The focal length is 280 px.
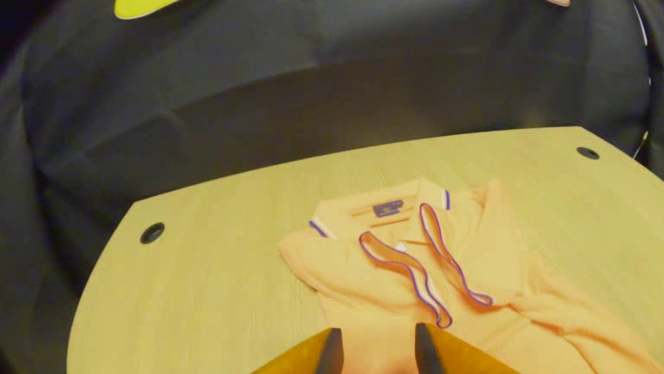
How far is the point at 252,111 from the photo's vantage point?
20.60 inches

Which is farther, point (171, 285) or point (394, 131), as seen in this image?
point (394, 131)

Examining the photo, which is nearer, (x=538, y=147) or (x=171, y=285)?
(x=171, y=285)

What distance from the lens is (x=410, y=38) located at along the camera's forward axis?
0.46m

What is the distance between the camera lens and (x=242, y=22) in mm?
422

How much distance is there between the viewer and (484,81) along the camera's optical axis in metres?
0.51

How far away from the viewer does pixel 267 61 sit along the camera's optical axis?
0.47m

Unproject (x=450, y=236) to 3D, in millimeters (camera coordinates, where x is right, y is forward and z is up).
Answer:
(129, 276, -60)

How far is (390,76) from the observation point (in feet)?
1.66

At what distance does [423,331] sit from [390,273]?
0.459ft

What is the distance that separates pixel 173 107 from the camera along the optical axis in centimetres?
49.6

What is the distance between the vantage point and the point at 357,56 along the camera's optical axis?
1.583 feet

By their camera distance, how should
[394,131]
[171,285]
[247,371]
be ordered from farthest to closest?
[394,131] → [171,285] → [247,371]

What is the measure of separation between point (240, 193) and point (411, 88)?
1.357 ft

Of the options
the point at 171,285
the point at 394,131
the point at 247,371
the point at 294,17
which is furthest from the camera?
the point at 394,131

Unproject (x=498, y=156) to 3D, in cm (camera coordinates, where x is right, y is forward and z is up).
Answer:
(31.5, 45.5, 7.6)

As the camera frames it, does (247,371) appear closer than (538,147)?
Yes

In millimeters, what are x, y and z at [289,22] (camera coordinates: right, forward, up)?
(-94, 436, 358)

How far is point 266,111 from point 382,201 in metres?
0.32

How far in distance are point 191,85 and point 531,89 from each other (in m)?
0.77

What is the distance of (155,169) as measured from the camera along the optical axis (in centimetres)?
55.6

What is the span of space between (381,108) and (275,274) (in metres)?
0.42

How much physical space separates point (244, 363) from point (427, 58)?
0.63 m
